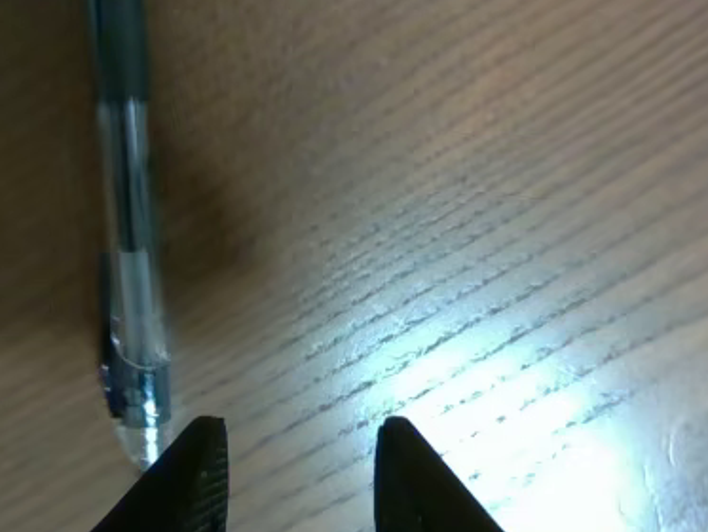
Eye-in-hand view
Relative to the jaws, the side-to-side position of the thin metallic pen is 36 millimeters left.
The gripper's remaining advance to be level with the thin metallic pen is 39 millimeters.
